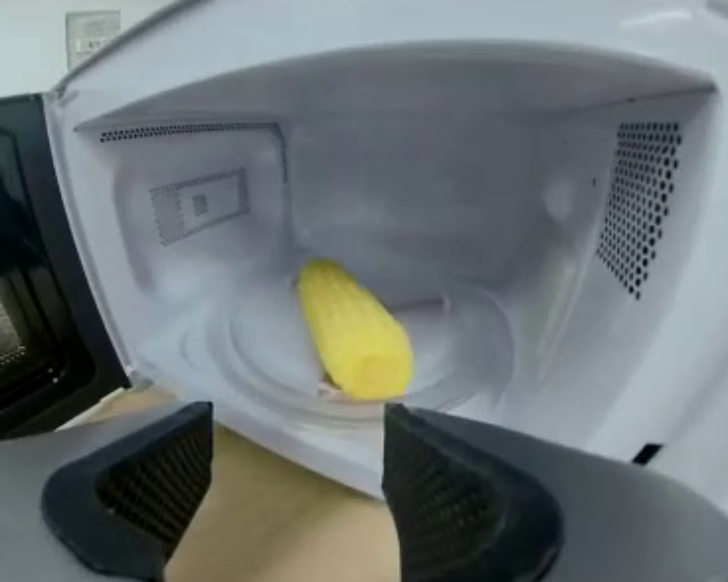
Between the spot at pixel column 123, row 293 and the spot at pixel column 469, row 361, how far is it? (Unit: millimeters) roughly 270 mm
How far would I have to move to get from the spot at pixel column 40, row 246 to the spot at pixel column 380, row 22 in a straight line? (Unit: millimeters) roughly 225 mm
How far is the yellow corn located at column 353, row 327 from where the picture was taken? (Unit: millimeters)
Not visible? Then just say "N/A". roughly 169 mm
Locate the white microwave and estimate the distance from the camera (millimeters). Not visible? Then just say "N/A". column 513, row 10, 49 mm
